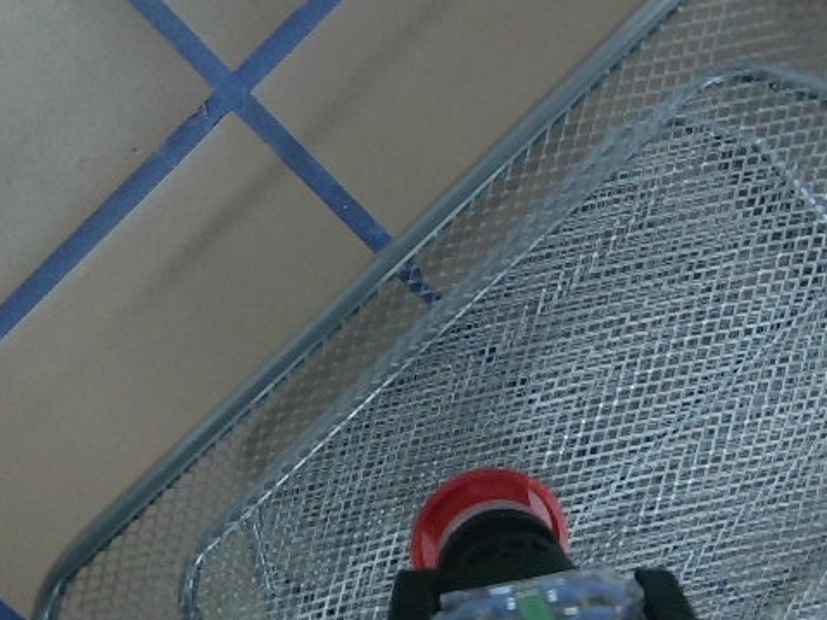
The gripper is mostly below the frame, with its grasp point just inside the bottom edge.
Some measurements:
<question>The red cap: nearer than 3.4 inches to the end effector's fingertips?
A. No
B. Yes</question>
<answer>B. Yes</answer>
